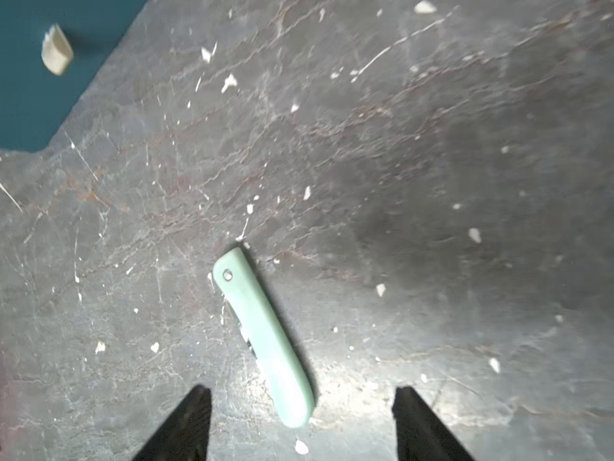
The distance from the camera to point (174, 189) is 19.9 cm.
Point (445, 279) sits 14.9 cm from the camera.
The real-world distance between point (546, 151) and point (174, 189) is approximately 20.2 cm.
